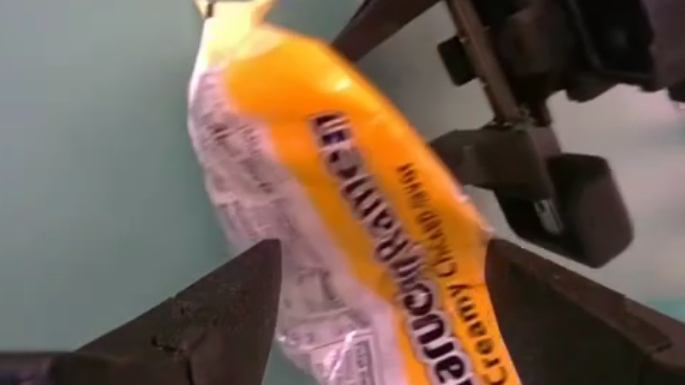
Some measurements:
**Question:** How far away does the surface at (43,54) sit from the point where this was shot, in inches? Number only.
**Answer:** 4.7

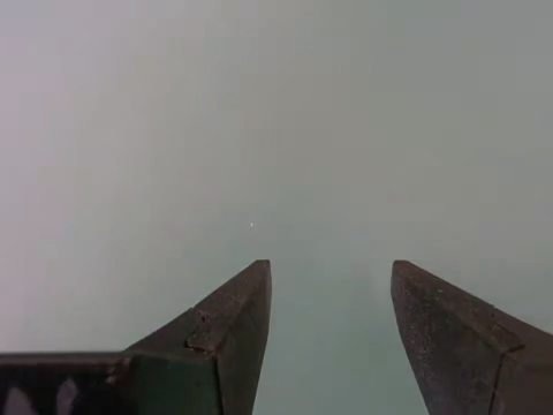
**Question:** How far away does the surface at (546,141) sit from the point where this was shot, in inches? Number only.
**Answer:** 5.4

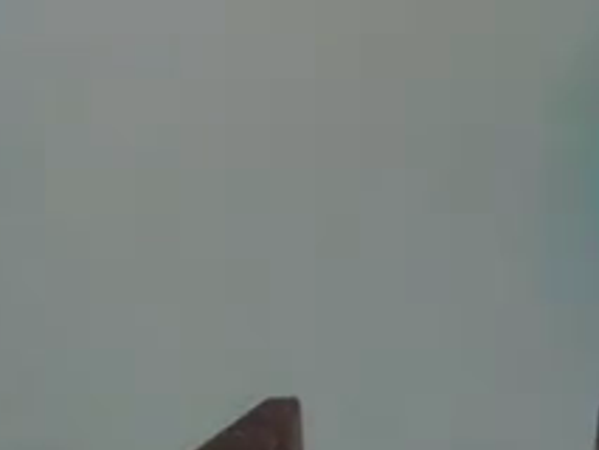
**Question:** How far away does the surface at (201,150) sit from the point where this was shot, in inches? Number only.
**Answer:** 8.3

